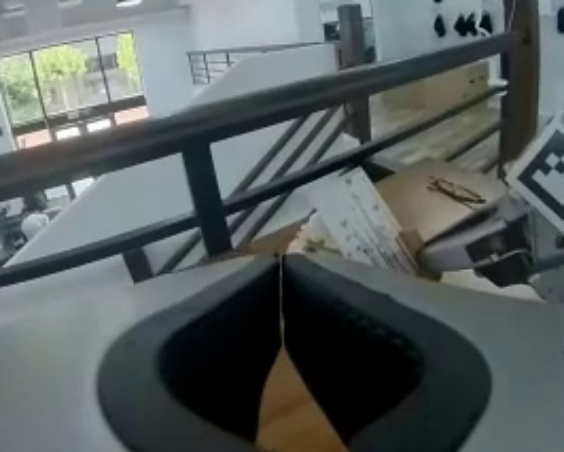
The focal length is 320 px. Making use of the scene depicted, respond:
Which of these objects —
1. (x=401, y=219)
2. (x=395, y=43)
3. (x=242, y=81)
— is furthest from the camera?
(x=395, y=43)

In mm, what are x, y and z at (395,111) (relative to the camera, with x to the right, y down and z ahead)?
(1429, -1342, 3682)

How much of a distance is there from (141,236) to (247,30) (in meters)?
4.053

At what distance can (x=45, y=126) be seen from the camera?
497.1cm

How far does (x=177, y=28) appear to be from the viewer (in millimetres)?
5072

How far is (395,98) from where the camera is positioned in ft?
12.686

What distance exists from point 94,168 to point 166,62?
593.8cm

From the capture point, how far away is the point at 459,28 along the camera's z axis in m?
2.970

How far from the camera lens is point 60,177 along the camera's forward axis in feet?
1.705

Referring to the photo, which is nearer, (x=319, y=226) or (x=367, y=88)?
(x=319, y=226)

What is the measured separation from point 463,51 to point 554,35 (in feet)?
8.606

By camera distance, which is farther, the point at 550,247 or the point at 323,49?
the point at 323,49

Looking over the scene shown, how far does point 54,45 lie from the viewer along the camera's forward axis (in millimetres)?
4234

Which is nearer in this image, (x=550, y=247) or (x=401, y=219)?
(x=550, y=247)

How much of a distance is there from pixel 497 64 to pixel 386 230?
1.351m

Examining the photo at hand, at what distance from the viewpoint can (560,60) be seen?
7.491 ft

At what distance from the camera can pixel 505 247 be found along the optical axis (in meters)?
0.264

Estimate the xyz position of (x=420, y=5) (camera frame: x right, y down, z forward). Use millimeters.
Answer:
(1817, -2616, 3160)

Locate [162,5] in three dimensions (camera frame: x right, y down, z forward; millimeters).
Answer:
(-2306, -3924, 4727)

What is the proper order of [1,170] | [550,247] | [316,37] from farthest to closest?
[316,37] > [1,170] > [550,247]

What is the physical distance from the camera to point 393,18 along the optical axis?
3.503 m

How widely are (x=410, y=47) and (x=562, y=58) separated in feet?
6.434

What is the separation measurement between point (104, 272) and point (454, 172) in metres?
2.071
